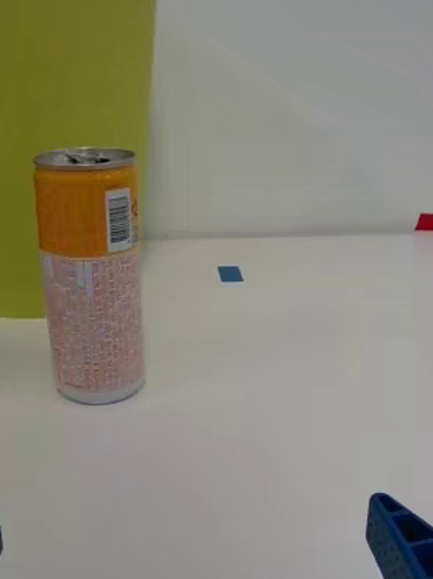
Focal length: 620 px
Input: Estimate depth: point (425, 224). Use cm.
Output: It's roughly 67.0 cm from the lens.
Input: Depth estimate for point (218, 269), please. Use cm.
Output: The depth is 54.8 cm.
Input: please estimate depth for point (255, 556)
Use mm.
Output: About 241 mm from the camera.
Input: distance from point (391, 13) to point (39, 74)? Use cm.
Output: Roughly 35.4 cm in a straight line.
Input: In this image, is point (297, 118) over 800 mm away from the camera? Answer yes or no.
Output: no
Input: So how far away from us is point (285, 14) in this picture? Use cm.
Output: Point (285, 14) sits about 56.5 cm away.
